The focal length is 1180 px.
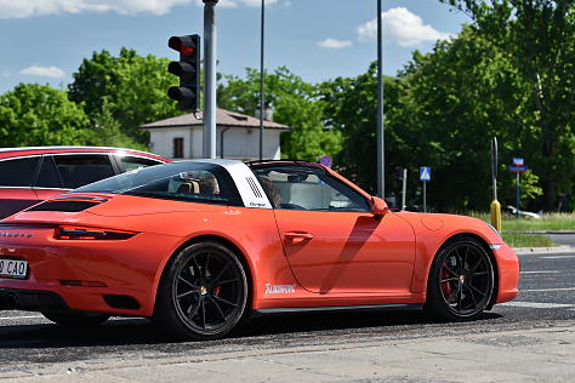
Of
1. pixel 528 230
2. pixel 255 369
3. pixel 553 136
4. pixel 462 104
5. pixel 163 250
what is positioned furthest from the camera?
pixel 462 104

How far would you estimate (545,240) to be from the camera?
95.1 ft

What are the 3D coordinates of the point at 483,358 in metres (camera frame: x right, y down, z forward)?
(1.23, 1.05, 7.42)

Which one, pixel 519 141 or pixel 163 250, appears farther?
pixel 519 141

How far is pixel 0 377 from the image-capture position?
6.55 meters

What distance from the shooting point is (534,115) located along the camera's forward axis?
212 ft

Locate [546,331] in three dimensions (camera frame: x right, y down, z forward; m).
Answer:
(1.96, 1.06, 8.93)

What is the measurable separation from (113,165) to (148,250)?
3.94m

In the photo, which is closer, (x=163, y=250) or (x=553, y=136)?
(x=163, y=250)

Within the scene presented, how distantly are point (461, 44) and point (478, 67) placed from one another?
4.25 metres

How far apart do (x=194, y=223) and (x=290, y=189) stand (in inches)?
45.9

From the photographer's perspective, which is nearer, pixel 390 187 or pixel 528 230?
pixel 528 230

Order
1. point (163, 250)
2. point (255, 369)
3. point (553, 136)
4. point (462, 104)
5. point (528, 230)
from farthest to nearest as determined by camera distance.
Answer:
1. point (462, 104)
2. point (553, 136)
3. point (528, 230)
4. point (163, 250)
5. point (255, 369)

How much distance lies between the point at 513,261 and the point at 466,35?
6502cm

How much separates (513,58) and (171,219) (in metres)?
53.7

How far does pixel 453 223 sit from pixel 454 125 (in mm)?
65017

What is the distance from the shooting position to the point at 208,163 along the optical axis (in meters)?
9.28

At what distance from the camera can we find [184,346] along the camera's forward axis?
825cm

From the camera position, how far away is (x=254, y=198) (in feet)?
29.7

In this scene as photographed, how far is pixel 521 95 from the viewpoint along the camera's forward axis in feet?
207

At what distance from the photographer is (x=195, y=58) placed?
53.5 ft

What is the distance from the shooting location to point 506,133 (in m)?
62.9

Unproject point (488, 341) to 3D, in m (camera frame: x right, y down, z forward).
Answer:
(1.41, 1.05, 8.31)
